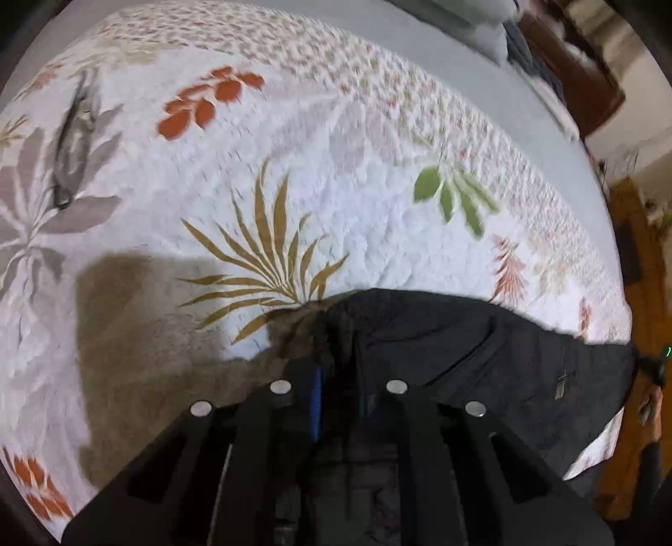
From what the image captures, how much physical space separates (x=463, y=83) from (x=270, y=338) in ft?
1.633

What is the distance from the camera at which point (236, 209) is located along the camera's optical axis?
0.129m

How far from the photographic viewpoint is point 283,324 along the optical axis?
0.127m

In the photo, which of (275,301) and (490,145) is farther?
(490,145)

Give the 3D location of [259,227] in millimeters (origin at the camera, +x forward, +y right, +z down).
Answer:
(133, -42, -26)

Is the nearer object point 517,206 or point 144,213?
point 144,213

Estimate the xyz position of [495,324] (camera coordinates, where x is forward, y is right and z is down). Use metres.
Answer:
(0.195, 0.140, 0.042)

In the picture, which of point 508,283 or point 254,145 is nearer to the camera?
point 254,145

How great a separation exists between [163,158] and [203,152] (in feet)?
0.086

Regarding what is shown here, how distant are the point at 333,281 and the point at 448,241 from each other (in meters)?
0.106

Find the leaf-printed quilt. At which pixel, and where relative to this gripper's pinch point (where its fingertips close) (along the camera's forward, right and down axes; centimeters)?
[336, 189], offset (2.8, 0.0, -9.1)

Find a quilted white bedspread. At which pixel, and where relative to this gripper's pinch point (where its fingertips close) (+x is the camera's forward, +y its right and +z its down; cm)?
(336,219), offset (2.2, 0.0, -7.0)

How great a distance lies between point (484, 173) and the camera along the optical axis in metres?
0.247

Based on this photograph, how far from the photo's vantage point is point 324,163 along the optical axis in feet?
0.523

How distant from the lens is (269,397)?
0.074 m

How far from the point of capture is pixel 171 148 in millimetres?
119

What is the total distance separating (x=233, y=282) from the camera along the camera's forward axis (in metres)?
0.121

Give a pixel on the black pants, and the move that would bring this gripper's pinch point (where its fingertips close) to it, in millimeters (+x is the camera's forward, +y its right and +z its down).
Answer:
(482,361), offset (50, 120, 35)

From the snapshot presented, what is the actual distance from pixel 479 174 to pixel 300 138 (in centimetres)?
20.2

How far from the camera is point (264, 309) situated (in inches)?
4.88
